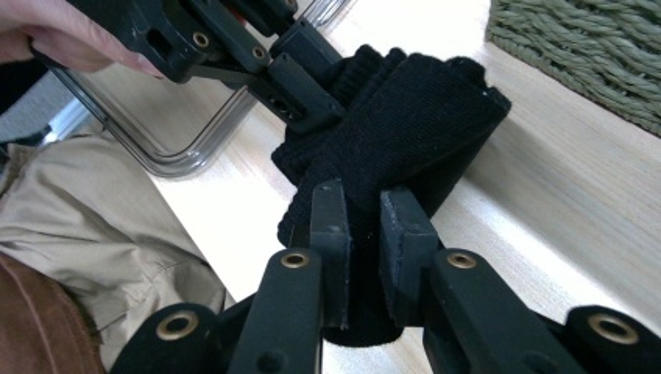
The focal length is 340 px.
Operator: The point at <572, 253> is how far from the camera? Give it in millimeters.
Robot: 132 millimeters.
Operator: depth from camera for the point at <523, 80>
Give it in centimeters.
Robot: 15.6 centimeters.
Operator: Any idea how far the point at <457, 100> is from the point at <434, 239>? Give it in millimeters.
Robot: 33 millimeters.
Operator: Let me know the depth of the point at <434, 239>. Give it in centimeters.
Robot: 6.6 centimeters.
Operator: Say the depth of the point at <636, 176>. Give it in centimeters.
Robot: 13.3 centimeters.
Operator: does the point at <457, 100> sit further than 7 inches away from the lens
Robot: No.
